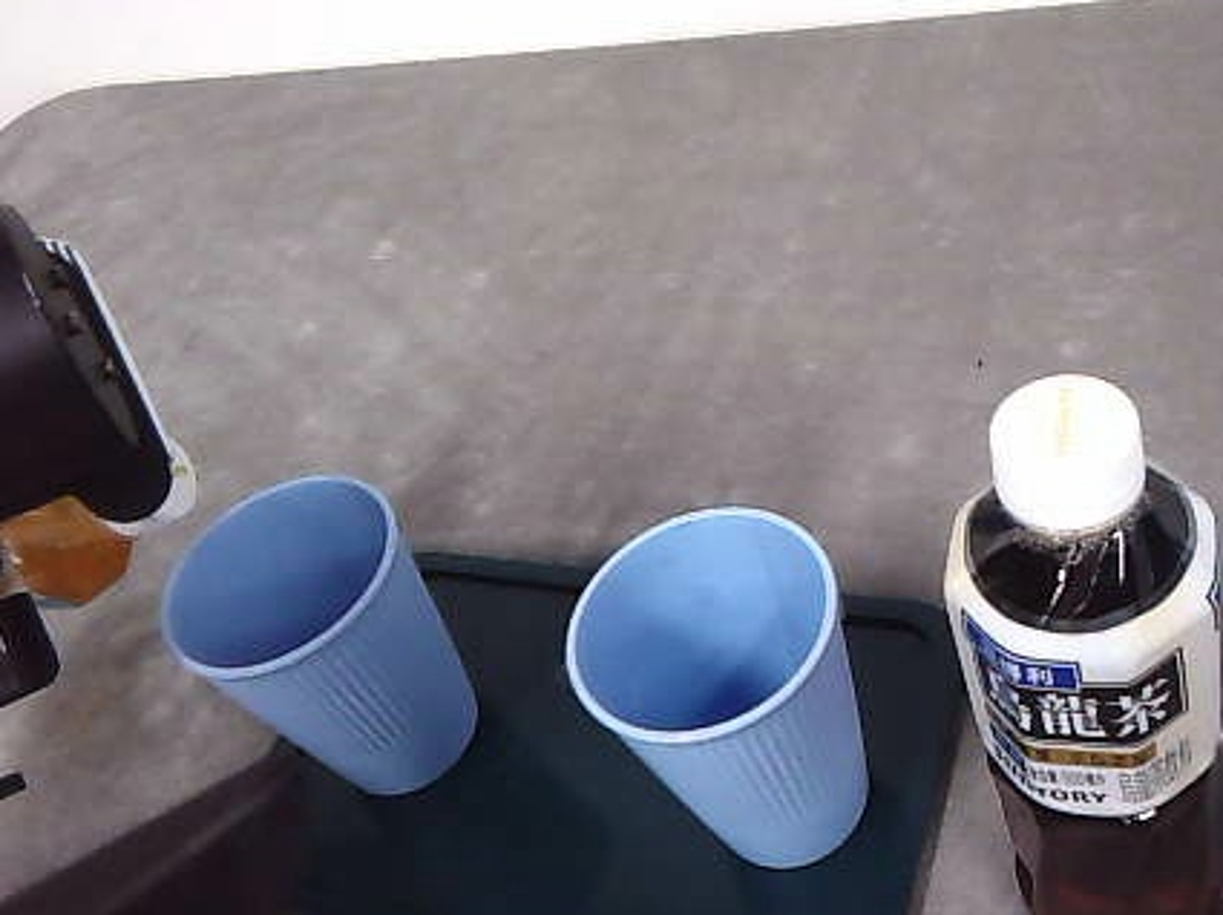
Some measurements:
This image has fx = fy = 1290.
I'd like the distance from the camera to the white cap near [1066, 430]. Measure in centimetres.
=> 26.4 cm
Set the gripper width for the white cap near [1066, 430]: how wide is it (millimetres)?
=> 30 mm
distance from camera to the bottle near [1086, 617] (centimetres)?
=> 27.3 cm
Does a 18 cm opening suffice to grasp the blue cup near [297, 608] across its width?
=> yes
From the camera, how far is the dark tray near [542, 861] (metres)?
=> 0.454 m
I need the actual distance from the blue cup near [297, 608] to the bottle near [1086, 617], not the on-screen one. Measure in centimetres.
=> 31.2 cm
